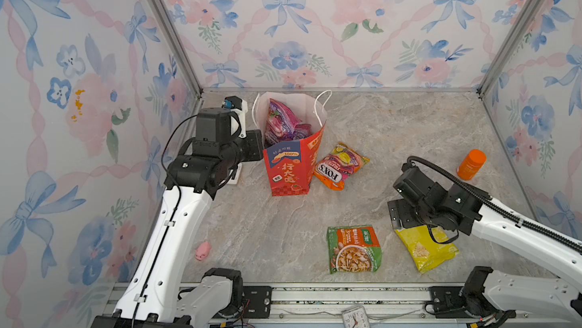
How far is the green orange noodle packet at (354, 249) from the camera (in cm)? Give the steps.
Real size ~ 14.5 cm
Endpoints: (328, 250), (380, 248)
Size in pixels = sqrt((380 - 328)**2 + (250 - 248)**2) = 52 px
Focal length ~ 300 px
Distance from the camera = focal length * real size / size in pixels = 300 * 14.5 / 52 = 83.7 cm
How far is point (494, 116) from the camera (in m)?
1.203
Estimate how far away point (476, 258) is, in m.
0.822
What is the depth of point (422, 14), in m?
1.019
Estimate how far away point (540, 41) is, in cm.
94.9
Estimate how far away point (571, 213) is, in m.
0.822
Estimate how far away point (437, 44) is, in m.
1.110
